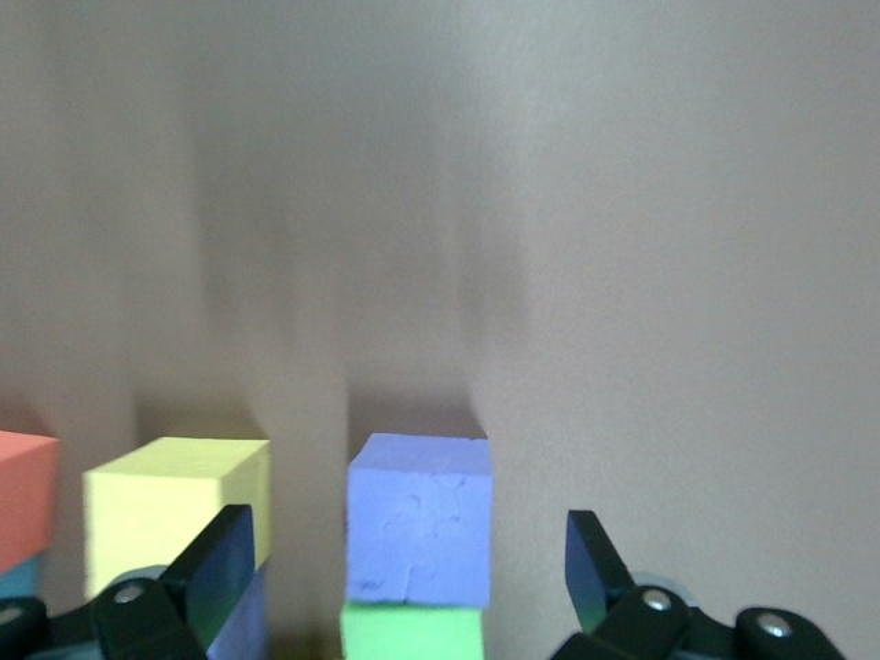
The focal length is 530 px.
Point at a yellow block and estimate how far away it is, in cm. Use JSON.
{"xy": [151, 498], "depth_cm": 22.6}
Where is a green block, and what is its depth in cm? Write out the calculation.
Location: (377, 631)
Opposite edges: (341, 631), (480, 631)
Size in pixels = 480 - 341 = 139 px
True size ≈ 5.7 cm
Distance = focal length × true size / size in pixels = 530 × 5.7 / 139 = 21.7 cm
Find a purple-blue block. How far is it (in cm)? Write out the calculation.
Location: (420, 488)
Opposite edges: (349, 518), (490, 521)
Size in pixels = √((490 - 349)² + (521 - 518)²) = 141 px
True size ≈ 5.8 cm
Distance = focal length × true size / size in pixels = 530 × 5.8 / 141 = 21.8 cm
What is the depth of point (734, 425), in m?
0.273
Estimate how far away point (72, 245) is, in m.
0.283
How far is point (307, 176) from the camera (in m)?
0.275
